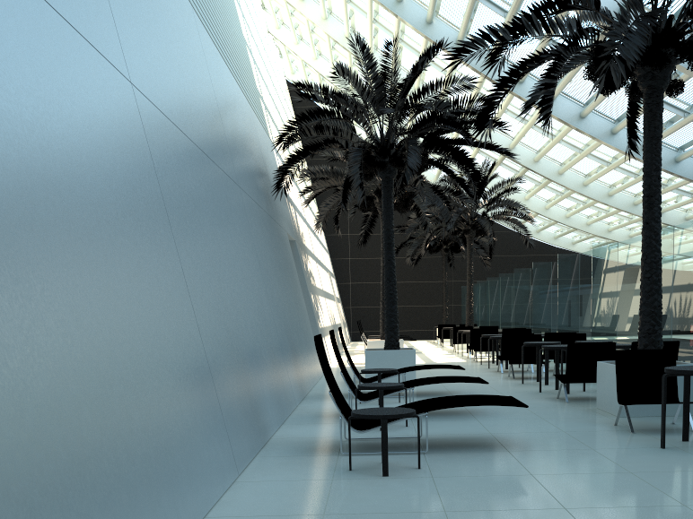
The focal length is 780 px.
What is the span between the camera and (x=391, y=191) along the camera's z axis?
16076 mm

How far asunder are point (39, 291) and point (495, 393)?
10139mm

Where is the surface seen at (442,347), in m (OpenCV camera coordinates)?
(3.81, 3.47, 31.09)

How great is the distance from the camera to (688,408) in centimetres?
757

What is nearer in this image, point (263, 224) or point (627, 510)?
point (627, 510)

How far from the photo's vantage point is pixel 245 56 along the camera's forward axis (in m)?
19.2

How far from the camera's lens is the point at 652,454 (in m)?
6.92

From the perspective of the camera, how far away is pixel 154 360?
16.6 feet

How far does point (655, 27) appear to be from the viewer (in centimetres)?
1026

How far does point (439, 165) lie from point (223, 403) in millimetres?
10988

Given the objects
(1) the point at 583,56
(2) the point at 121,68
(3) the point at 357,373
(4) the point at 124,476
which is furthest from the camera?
(3) the point at 357,373

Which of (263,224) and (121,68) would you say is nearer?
(121,68)

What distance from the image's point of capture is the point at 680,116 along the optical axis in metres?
18.9

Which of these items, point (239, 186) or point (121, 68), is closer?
point (121, 68)

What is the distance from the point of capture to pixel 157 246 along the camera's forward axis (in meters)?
6.00

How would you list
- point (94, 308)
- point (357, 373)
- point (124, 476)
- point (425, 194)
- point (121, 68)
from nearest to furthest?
point (124, 476)
point (94, 308)
point (121, 68)
point (357, 373)
point (425, 194)

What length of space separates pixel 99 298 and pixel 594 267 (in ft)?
40.9

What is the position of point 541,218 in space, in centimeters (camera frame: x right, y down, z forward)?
(910, -190, 3707)

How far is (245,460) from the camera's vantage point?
6.89 m

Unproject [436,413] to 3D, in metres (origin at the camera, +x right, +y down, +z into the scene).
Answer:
(1.20, 2.04, 10.28)

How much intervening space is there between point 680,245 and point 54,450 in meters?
10.9

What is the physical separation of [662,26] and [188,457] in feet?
27.2

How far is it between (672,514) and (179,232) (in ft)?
14.8
